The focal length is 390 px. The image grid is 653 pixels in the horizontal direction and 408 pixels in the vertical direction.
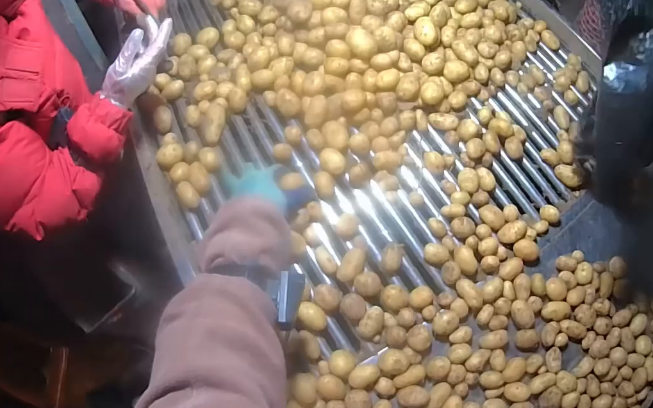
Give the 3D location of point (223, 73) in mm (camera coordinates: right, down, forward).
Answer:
(-214, -256, 747)

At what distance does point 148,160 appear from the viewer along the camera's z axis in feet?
2.140

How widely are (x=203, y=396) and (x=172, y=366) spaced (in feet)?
0.112

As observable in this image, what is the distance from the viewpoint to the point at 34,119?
44.7cm

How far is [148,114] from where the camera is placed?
0.704 m

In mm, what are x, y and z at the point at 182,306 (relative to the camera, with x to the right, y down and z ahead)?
(-142, 103, 361)

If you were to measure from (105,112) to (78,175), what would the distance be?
102 mm

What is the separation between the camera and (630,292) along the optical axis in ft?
1.851

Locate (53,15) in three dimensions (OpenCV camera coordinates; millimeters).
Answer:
(-449, -270, 462)

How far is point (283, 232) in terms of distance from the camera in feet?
1.645

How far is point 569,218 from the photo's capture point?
623 mm

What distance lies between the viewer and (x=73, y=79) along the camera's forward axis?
509mm

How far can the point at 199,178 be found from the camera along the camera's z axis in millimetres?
651

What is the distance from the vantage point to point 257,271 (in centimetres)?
44.7
